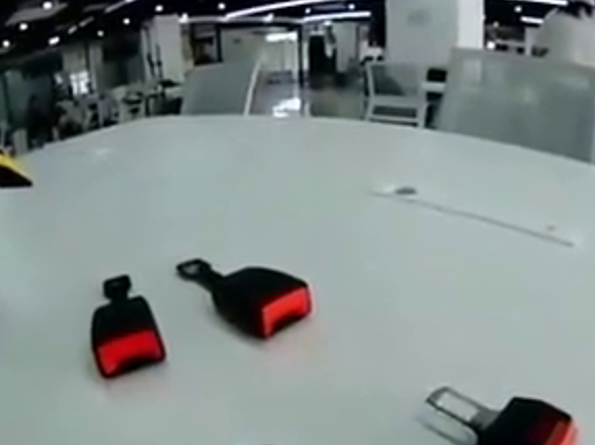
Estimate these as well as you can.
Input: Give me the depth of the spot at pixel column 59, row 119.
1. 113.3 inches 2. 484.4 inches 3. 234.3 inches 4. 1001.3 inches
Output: 3
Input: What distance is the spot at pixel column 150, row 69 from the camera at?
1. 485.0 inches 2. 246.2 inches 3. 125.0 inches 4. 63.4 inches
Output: 2
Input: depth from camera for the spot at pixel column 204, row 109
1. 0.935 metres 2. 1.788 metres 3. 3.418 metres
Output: 2
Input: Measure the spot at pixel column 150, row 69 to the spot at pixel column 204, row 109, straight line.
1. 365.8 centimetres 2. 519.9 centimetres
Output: 2
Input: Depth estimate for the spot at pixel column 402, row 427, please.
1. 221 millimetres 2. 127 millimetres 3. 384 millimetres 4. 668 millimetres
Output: 1
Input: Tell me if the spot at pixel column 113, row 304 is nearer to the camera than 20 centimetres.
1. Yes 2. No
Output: 2
